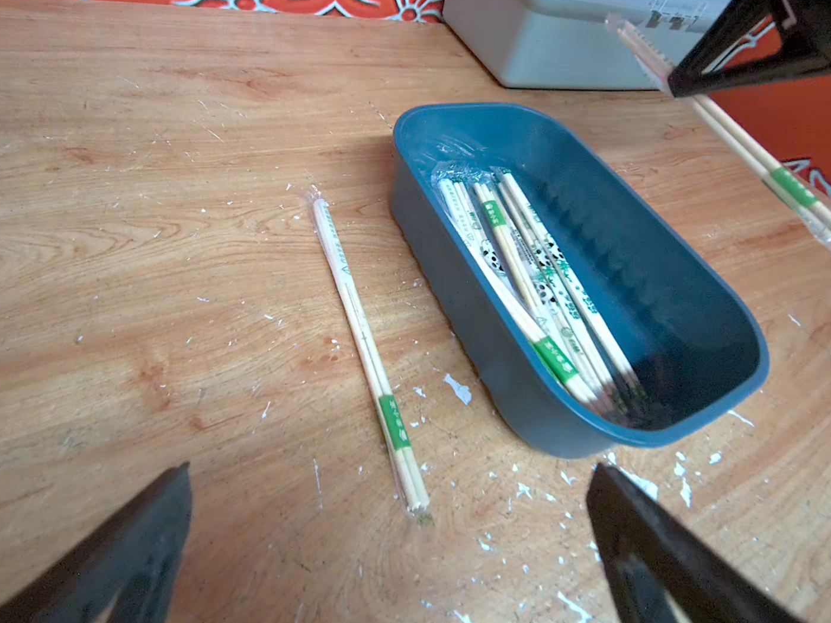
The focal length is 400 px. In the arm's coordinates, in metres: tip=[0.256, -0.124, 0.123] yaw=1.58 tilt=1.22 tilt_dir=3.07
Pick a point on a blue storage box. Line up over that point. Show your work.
Blue storage box: at (682, 324)
Spot straight below the gripper: (332, 560)
Error right in the picture ≈ 0.222 m
Error up in the picture ≈ 0.123 m
Picture right, in the arm's axes = (cos(yaw), sin(yaw)) = (cos(1.58), sin(1.58)) = (-0.009, 1.000)
Picture up, in the arm's axes = (-sin(yaw), cos(yaw)) = (-1.000, -0.009)
Move = error right × picture right + error up × picture up = 0.222 × (-0.009, 1.000) + 0.123 × (-1.000, -0.009) = (-0.125, 0.221) m
New position = tip + move = (0.256, -0.124) + (-0.125, 0.221) = (0.131, 0.097) m
Distance to move = √((-0.125)² + 0.221²) = 0.254 m
Already lined up (within 0.02 m)? 0.254 ≥ 0.02, so no
